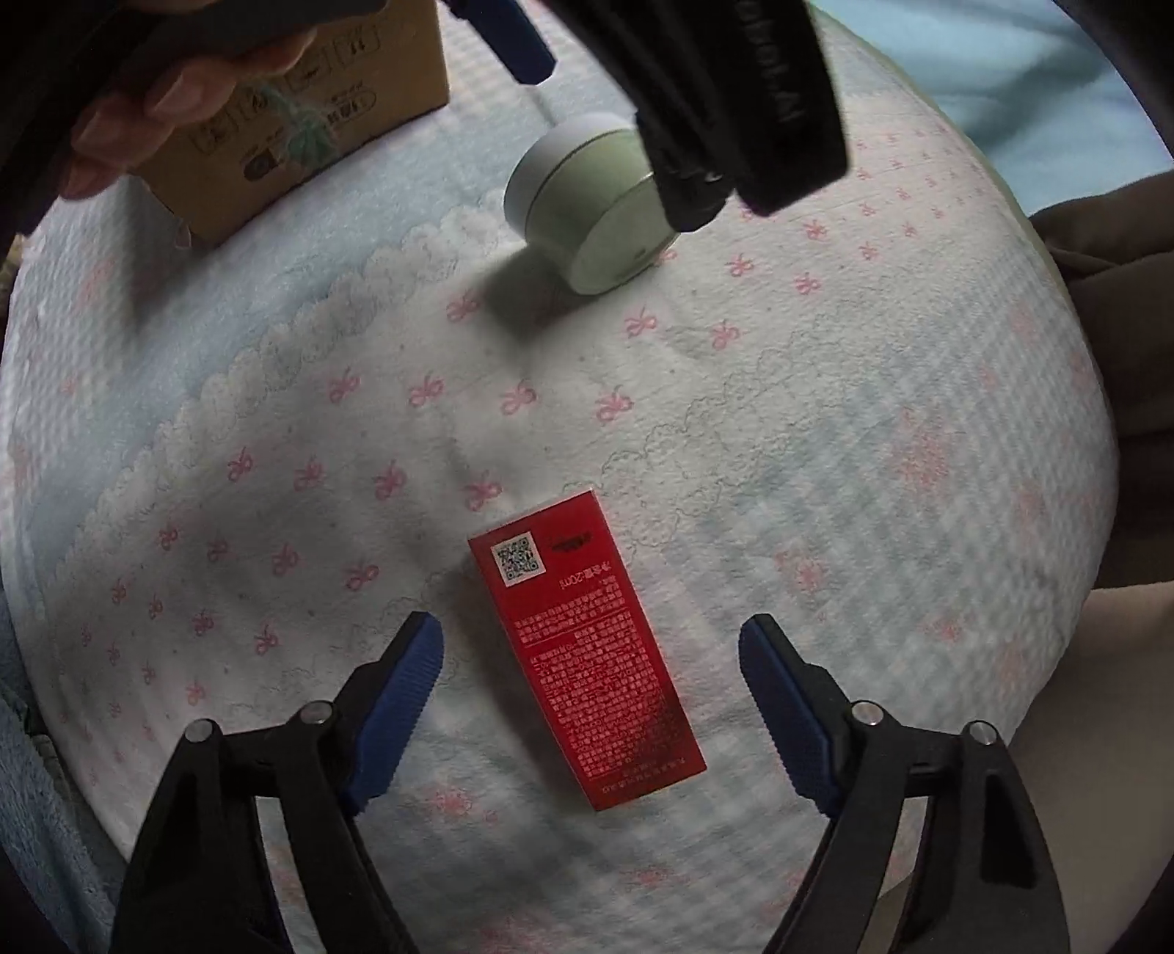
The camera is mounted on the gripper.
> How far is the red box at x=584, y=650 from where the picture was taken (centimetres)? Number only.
13.3
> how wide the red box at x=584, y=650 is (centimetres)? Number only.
4.1
